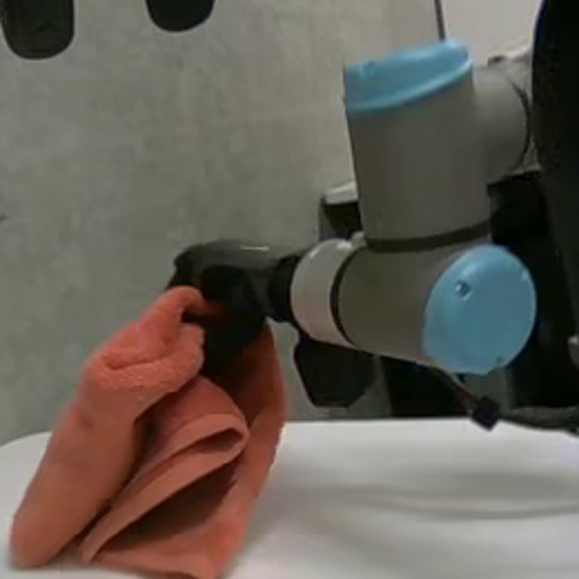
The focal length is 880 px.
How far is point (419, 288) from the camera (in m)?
0.457
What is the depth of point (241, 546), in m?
0.598
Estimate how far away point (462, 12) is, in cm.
267.5
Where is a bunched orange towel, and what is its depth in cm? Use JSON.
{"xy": [148, 455], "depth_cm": 59.9}
